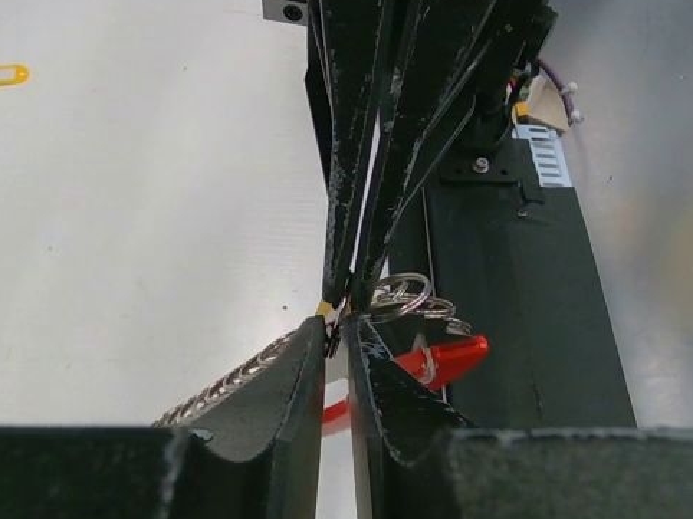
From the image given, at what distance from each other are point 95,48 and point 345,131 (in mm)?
499

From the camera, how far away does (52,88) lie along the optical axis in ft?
1.650

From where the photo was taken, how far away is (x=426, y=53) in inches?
4.76

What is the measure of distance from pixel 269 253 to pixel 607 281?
10.52 inches

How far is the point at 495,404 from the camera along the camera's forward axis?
38.9 cm

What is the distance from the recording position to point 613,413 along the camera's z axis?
0.390m

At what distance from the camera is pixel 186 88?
51.5cm

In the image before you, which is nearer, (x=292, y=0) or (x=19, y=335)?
(x=292, y=0)

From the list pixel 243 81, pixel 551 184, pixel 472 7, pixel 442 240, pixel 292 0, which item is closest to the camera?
pixel 472 7

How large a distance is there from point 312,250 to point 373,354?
32.9 centimetres

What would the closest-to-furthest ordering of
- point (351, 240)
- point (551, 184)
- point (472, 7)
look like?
point (472, 7), point (351, 240), point (551, 184)

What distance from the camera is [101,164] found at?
46.6 cm

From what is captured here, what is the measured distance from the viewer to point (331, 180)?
0.441ft

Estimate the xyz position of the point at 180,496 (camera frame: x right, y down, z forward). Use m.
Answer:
(-0.011, 0.015, 0.036)

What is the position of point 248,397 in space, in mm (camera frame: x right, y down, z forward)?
(-16, 22, 91)

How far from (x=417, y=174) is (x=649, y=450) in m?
0.126

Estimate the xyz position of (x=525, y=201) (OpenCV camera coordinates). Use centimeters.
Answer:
(15.0, -4.8, 47.5)

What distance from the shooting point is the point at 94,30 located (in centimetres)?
54.4

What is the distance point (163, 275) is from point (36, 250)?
9.9cm

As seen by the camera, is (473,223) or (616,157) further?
(616,157)

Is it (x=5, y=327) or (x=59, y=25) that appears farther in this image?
(x=59, y=25)

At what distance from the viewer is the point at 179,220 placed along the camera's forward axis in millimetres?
445

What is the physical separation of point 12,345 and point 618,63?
604 millimetres
